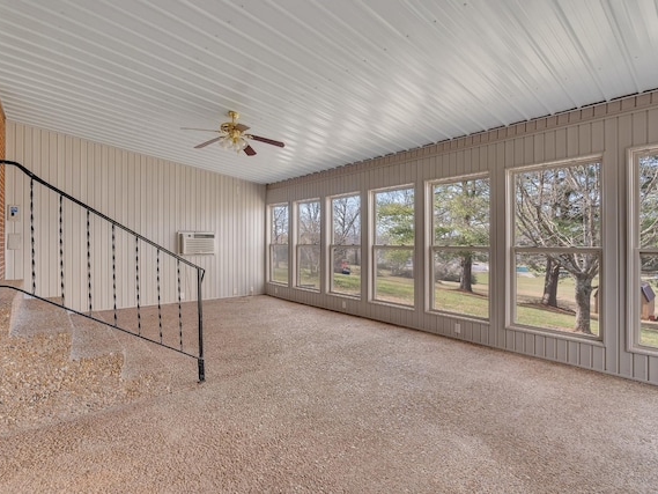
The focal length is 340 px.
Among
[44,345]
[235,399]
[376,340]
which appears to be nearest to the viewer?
[44,345]

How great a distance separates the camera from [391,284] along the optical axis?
218 inches

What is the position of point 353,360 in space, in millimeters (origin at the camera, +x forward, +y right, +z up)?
(3742, 270, -1240)

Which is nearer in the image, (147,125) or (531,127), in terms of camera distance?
(531,127)

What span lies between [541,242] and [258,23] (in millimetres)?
3591

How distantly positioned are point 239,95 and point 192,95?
1.67ft

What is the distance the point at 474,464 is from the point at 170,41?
3641 millimetres

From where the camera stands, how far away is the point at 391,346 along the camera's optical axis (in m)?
4.24

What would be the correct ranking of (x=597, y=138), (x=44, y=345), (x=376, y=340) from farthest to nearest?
(x=376, y=340)
(x=597, y=138)
(x=44, y=345)

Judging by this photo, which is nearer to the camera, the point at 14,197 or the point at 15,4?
the point at 15,4

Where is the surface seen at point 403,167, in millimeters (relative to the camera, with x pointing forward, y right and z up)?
(5248, 1144, 1228)

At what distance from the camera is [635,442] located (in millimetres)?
2198

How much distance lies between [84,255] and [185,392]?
13.8ft

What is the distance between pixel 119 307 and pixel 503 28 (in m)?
6.76

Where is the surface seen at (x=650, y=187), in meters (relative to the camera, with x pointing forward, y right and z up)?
(3.16, 3.02, 0.55)

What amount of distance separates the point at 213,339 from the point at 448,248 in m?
3.37

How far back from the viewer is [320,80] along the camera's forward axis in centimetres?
317

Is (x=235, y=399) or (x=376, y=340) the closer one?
(x=235, y=399)

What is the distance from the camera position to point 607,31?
2.28 m

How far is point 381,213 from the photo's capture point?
576cm

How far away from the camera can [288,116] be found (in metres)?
4.02

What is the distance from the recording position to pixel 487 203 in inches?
170

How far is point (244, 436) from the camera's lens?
2.28m
